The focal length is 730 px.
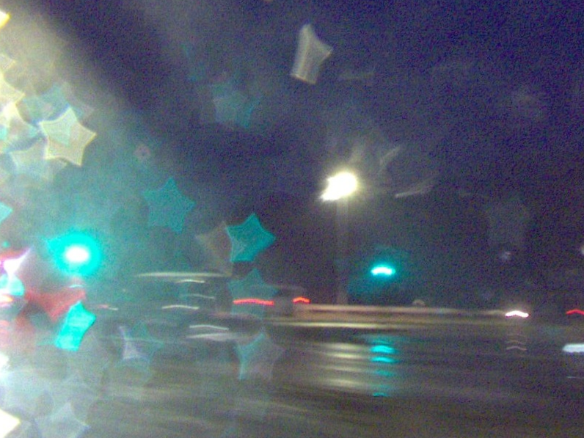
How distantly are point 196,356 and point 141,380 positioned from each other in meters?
3.05

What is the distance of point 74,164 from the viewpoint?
28.0 meters

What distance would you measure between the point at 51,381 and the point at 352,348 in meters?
8.53

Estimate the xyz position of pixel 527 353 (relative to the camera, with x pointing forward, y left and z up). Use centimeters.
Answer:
(1620, -524, -294)

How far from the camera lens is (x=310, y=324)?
69.9ft

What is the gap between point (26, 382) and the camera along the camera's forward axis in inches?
399

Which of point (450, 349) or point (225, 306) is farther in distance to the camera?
point (450, 349)

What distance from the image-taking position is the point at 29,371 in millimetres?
11890

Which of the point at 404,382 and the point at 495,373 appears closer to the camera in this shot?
the point at 404,382

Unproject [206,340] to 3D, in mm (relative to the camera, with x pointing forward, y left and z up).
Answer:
(13338, 1578, -2173)

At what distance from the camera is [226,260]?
2870 inches

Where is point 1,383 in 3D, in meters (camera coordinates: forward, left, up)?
(10.05, 4.07, -2.23)

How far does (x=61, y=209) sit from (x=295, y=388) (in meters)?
20.7

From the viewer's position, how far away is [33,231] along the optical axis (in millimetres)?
27726

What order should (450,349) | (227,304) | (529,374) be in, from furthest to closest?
(450,349) > (227,304) > (529,374)

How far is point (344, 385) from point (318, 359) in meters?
3.88

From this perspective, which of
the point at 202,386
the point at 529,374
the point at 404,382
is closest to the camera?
the point at 202,386

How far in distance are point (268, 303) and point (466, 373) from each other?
400 centimetres

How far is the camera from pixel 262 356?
14608mm

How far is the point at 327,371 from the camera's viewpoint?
12039 mm

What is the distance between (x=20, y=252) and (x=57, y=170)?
10.9ft

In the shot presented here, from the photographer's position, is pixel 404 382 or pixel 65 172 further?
pixel 65 172

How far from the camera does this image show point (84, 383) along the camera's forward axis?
9.81 meters
